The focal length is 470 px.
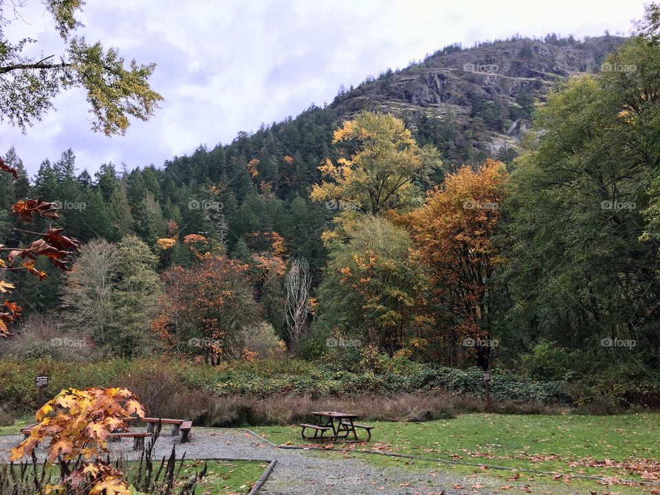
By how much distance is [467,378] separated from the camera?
677 inches

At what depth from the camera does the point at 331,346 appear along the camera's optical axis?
2298 centimetres

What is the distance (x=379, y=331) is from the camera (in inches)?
932

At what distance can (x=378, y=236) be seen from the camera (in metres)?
23.9

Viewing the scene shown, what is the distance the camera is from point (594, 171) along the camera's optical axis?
18578 mm

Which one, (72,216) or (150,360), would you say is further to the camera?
(72,216)

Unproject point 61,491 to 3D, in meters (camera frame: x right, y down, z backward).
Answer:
(-1.64, 1.49, -2.89)

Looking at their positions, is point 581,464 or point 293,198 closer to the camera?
point 581,464

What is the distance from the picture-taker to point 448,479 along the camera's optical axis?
6.83 m

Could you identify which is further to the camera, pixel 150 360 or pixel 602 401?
pixel 150 360

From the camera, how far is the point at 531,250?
65.8ft

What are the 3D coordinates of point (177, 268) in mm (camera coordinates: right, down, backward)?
(-8660, 1187, -26781)

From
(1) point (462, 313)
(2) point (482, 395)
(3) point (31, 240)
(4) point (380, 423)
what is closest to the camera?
(4) point (380, 423)

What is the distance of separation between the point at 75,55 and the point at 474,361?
72.0 ft

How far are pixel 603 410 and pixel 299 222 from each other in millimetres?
40674

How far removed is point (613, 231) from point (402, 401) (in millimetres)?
9606

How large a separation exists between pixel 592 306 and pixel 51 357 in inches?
976

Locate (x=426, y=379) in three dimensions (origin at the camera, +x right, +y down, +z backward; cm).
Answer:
(361, 495, -1770)

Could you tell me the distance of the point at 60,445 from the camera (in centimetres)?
259

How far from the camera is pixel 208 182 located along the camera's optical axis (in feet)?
230

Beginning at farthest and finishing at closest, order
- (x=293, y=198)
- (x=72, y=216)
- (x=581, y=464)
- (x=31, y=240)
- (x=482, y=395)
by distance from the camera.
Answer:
(x=293, y=198), (x=72, y=216), (x=31, y=240), (x=482, y=395), (x=581, y=464)

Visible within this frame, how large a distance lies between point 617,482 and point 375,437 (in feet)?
16.6

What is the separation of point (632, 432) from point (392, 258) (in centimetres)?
1334
